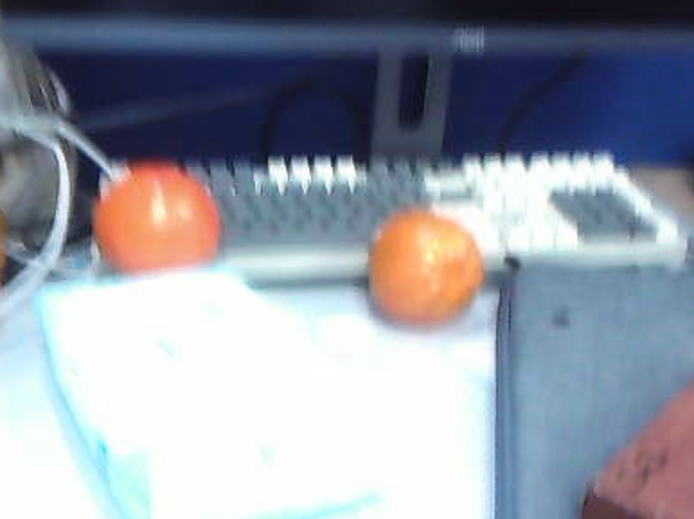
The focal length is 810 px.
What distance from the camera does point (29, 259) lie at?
0.548 meters

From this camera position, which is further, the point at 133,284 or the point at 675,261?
the point at 675,261

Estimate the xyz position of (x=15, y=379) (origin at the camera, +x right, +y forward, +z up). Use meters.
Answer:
(-0.186, 0.454, -0.068)

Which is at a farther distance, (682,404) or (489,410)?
(489,410)

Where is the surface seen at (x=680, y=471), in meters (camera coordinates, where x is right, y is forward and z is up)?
(0.136, 0.337, -0.087)

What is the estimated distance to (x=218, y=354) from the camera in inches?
16.37

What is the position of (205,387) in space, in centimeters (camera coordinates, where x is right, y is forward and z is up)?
(-6.8, 38.8, -6.1)

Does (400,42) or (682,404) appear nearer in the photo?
(682,404)

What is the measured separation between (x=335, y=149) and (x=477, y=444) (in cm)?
37.6

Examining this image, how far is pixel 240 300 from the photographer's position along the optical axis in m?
0.474

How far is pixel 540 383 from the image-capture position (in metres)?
0.437

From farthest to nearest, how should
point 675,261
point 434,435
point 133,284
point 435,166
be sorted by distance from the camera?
point 435,166, point 675,261, point 133,284, point 434,435

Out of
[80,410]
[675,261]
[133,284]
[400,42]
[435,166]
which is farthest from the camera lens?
[435,166]

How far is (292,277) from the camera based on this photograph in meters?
0.571

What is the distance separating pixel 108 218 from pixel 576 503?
0.304 meters

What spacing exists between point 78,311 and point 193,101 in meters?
0.280

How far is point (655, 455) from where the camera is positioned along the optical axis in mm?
344

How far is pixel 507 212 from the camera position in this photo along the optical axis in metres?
0.641

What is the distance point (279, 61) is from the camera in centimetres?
69.1

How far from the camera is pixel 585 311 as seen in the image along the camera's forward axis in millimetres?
509

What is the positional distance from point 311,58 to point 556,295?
1.007 ft

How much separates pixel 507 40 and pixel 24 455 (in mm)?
415

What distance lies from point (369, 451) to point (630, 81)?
1.735 feet
